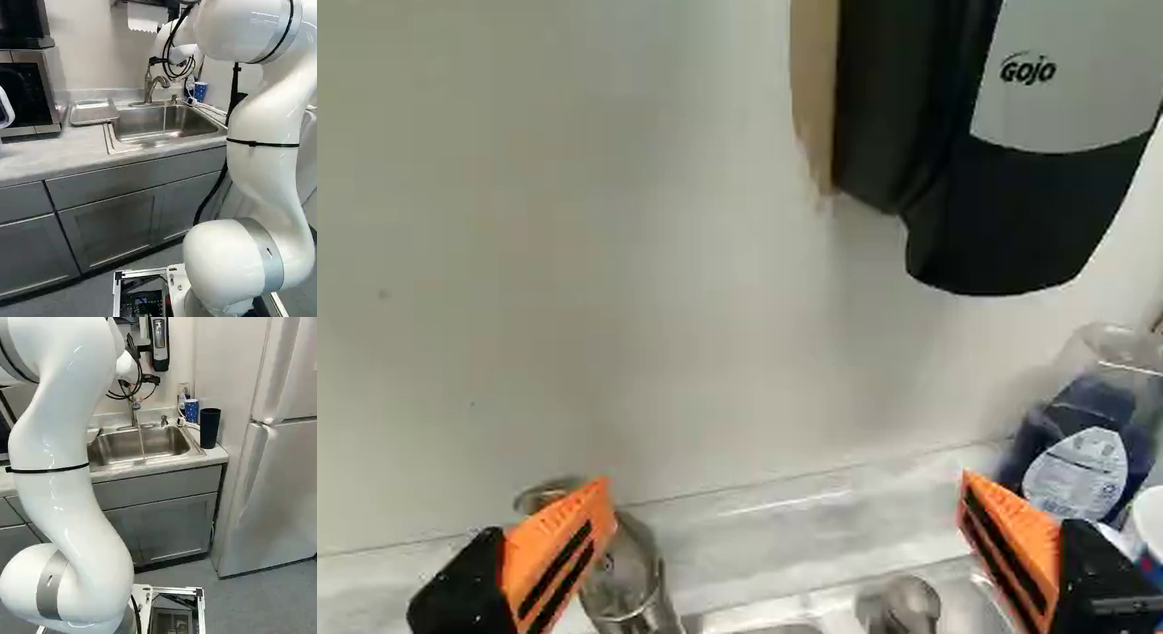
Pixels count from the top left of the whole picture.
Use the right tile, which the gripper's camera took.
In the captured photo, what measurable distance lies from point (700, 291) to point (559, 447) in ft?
0.514

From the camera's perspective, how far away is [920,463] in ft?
1.231

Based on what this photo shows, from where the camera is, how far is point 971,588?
1.179 feet

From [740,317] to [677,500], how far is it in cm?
17.8

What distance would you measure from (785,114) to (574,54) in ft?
0.320

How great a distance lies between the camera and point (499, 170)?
0.233m

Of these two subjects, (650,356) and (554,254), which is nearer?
(554,254)

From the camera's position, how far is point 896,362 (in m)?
0.325

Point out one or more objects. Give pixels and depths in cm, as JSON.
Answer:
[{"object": "soap dispenser", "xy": [1060, 123], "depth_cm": 15.7}]

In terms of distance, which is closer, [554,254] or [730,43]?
[730,43]

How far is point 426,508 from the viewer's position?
12.88 inches

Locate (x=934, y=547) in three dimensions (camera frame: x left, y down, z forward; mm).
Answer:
(-190, 226, 392)

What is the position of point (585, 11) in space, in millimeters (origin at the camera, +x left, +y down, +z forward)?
(63, -125, 208)

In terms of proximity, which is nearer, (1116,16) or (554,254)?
(1116,16)

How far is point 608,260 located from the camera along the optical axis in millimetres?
261

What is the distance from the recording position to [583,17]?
0.210m

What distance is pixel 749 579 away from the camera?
381 millimetres

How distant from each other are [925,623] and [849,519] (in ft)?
0.337
